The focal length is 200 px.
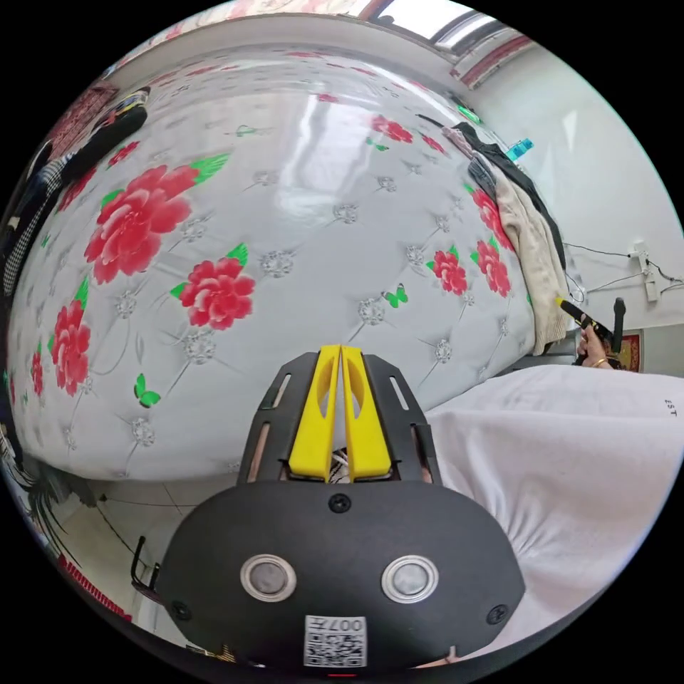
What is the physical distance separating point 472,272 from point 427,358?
0.678 feet

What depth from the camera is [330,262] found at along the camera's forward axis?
222 millimetres

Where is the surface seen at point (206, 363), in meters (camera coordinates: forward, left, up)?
(0.171, 0.137, -0.017)

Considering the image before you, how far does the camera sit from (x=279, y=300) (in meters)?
0.201

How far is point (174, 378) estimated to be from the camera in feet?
0.520

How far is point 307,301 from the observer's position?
210 millimetres

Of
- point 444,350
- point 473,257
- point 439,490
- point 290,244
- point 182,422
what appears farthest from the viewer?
point 473,257

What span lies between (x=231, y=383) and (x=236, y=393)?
0.036 feet

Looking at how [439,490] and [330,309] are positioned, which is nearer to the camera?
[439,490]

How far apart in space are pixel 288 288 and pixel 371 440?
181 mm

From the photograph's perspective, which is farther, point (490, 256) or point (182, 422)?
point (490, 256)

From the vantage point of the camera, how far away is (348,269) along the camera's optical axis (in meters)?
0.229

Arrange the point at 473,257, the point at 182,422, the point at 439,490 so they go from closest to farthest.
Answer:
the point at 439,490 → the point at 182,422 → the point at 473,257

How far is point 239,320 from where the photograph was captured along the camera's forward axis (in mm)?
186

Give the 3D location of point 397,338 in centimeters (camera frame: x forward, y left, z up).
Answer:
(24.2, -6.7, 1.0)

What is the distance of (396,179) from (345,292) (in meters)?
0.257

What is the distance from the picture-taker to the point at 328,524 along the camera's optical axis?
0.133 feet

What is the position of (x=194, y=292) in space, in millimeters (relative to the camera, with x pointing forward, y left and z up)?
(172, 157, 57)

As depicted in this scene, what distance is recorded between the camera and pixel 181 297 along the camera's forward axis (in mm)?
166

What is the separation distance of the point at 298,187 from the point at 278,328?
0.644 feet

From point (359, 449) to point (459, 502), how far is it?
3.9cm

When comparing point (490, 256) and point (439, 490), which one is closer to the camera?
point (439, 490)

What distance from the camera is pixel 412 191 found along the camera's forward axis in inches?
11.26
